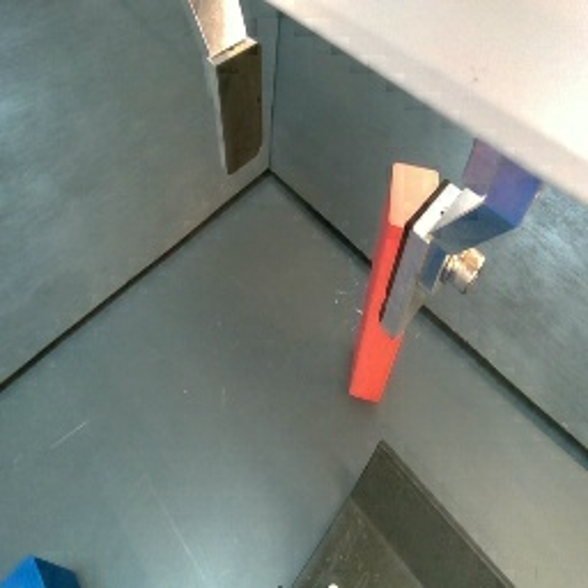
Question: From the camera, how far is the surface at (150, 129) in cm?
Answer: around 35.6 cm

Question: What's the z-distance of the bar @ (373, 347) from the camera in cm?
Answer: around 25.4 cm

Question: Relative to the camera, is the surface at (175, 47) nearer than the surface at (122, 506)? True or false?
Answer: false

